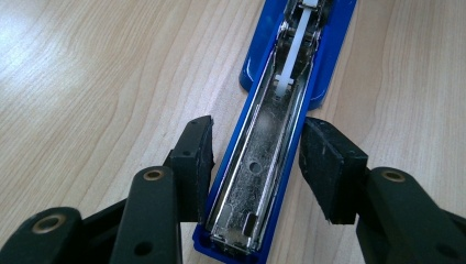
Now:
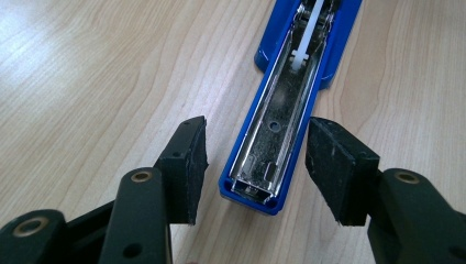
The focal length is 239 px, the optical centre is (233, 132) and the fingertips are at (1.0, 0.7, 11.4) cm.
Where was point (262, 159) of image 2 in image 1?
[240, 210]
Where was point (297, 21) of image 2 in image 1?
[281, 39]
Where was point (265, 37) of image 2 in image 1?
[249, 55]
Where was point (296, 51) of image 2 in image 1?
[279, 75]
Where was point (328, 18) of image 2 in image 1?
[314, 34]
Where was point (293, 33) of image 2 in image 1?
[277, 54]
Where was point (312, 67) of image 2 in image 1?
[299, 91]
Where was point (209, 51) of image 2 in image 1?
[191, 72]
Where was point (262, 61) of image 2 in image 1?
[246, 81]
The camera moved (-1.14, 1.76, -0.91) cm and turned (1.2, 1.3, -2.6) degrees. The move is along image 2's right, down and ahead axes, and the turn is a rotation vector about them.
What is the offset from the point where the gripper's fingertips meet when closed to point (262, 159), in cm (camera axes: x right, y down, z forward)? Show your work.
In image 1: (240, 210)
Lens distortion: small
Without the rotation = (240, 210) rotated by (-1.2, -1.3, 2.6) degrees = (231, 216)
Shift in y = 216 - 159 = 57 px
Pixels from centre = 216 - 132 = 84 px
Depth = (focal length · move down - pixels from centre · move ahead) / shift = (239 · 1.76 - 84 · (-0.91)) / 57 = (420.64 - (-76.44)) / 57 = 497.08 / 57 = 8.7 cm
Right of the camera = (x - centre x) · depth / focal length = (262 - 233) · 8.7 / 239 = 1.1 cm
Down from the camera = (y - centre y) · depth / focal length = (159 - 132) · 8.7 / 239 = 1.0 cm
Offset = (right, down, depth) - fingertips = (1.1, 1.0, 8.7) - (1.0, 0.7, 11.4) = (0.1, 0.3, -2.7) cm
Between the fingers? maybe
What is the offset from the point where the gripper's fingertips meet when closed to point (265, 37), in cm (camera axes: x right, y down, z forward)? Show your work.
In image 1: (249, 55)
Lens distortion: small
Without the rotation = (249, 55) rotated by (-1.2, -1.3, 2.6) degrees = (247, 61)
Shift in y = 61 - 37 = 24 px
Pixels from centre = 61 - 132 = -71 px
Depth = (focal length · move down - pixels from centre · move ahead) / shift = (239 · 1.76 - (-71) · (-0.91)) / 24 = (420.64 - 64.61) / 24 = 356.03 / 24 = 14.8 cm
Right of the camera = (x - centre x) · depth / focal length = (265 - 233) · 14.8 / 239 = 2.0 cm
Down from the camera = (y - centre y) · depth / focal length = (37 - 132) · 14.8 / 239 = -5.9 cm
Offset = (right, down, depth) - fingertips = (2.0, -5.9, 14.8) - (1.0, 0.7, 11.4) = (1.0, -6.6, 3.4) cm
Between the fingers? no
